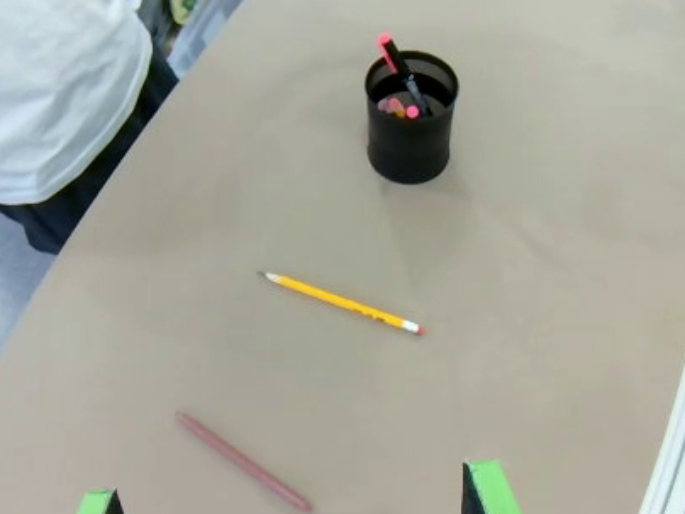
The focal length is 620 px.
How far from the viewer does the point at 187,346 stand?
0.539m

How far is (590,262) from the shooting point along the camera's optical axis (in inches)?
21.80

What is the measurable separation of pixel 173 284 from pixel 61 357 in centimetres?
13.1

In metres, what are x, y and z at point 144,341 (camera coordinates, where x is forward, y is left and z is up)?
(0.544, 0.182, -0.077)

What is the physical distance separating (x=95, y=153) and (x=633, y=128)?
26.98 inches

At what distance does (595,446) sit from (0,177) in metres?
0.758

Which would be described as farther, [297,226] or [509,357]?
[297,226]

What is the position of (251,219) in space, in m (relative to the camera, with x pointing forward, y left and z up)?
(0.594, 0.088, 0.037)

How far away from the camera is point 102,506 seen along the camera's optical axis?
0.119 m

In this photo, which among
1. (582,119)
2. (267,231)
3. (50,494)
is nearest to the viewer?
(50,494)

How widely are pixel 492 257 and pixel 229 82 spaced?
13.83 inches

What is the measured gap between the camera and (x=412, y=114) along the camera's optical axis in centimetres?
50.5

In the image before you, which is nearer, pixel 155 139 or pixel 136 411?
pixel 136 411

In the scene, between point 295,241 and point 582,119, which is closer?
point 295,241

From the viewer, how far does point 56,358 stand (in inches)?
21.30

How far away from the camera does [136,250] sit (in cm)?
58.8

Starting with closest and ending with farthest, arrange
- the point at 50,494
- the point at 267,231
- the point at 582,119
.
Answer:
1. the point at 50,494
2. the point at 267,231
3. the point at 582,119

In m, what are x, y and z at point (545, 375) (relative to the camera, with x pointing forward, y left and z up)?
(0.509, -0.177, -0.099)

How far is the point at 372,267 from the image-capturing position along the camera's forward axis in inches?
22.19

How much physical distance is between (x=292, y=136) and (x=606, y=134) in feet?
1.102

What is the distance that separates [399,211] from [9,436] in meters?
0.435

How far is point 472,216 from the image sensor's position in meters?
0.581

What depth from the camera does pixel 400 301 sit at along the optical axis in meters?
0.548
